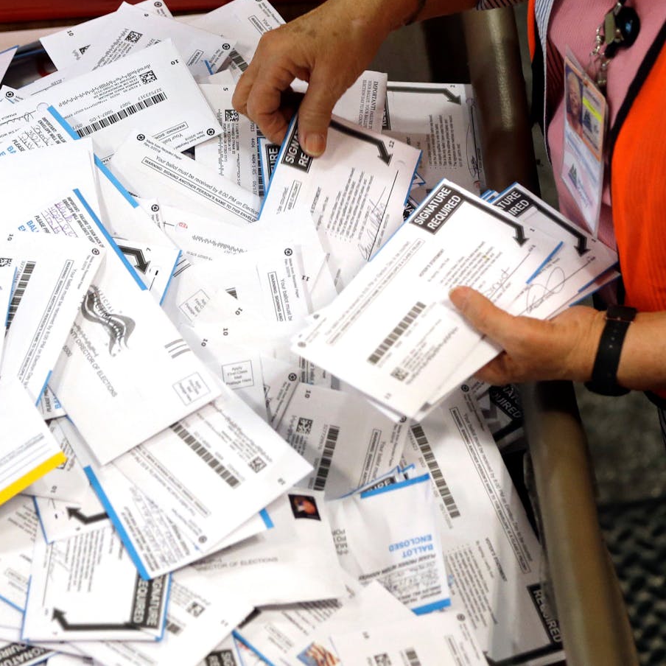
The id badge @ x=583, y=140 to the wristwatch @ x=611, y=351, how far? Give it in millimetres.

151

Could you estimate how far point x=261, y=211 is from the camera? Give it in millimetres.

1080

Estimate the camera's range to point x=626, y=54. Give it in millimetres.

874

